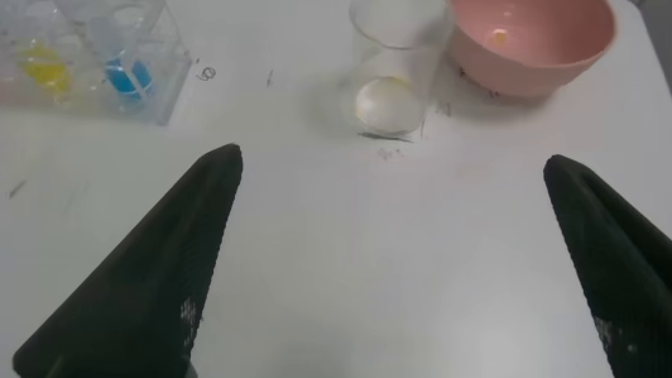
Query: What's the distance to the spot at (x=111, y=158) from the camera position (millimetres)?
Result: 361 millimetres
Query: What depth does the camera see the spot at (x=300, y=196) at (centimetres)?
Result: 34.1 centimetres
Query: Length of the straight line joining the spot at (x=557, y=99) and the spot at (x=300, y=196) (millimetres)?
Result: 269 millimetres
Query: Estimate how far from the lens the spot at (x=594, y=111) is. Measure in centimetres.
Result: 38.0 centimetres
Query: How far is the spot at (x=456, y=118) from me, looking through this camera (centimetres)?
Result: 37.9 centimetres
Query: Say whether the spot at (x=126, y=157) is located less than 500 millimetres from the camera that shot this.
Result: yes
